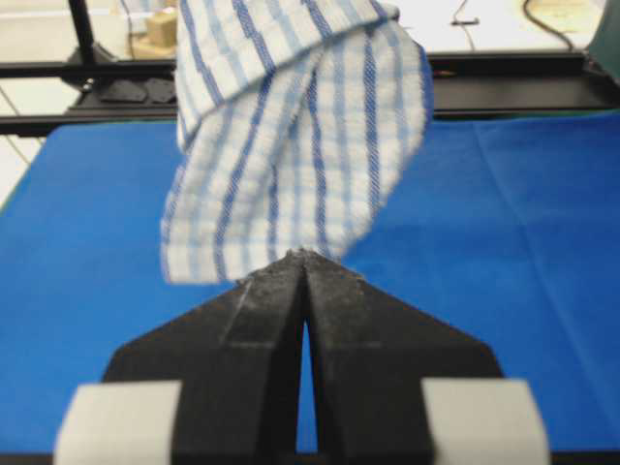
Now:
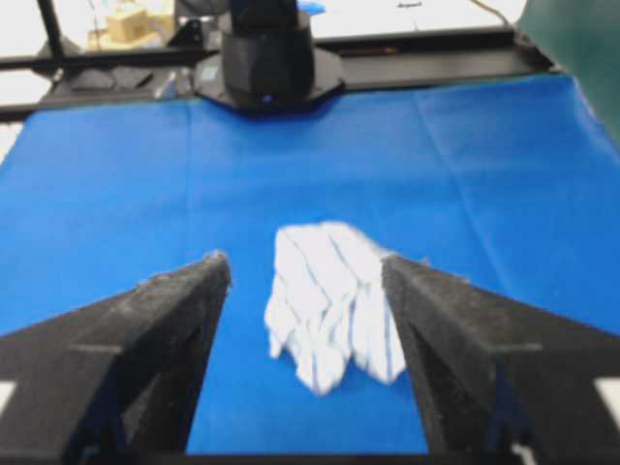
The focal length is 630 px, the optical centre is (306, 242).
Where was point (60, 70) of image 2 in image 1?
[90, 79]
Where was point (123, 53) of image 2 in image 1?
[158, 63]
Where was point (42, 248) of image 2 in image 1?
[52, 289]
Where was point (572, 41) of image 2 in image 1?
out of view
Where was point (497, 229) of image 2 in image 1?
[574, 298]
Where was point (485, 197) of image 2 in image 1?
[559, 256]
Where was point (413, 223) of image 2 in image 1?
[474, 284]
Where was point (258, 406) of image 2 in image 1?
out of view
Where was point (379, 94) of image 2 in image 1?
[435, 124]
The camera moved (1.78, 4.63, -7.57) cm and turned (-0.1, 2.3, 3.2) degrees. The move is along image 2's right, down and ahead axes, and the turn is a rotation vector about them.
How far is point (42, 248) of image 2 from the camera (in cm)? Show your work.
Match in image 1: (52, 289)
Lens distortion: small
With the camera's turn undone = (52, 289) rotated by (0.1, -2.3, -3.2) degrees = (25, 304)
Disparity in y = 304 − 248 = 56 px
Pixels from centre = 304 − 242 = 62 px
Depth = (focal length × move down − pixels from centre × move ahead) ÷ disparity = (630 × 4.63 − 62 × (-7.57)) ÷ 56 = (2916.9 − (-469.34)) ÷ 56 = 3386.24 ÷ 56 = 60.5 cm
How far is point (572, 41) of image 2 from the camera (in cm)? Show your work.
Match in image 1: out of view, so can't triangulate
Depth ≈ 82.6 cm
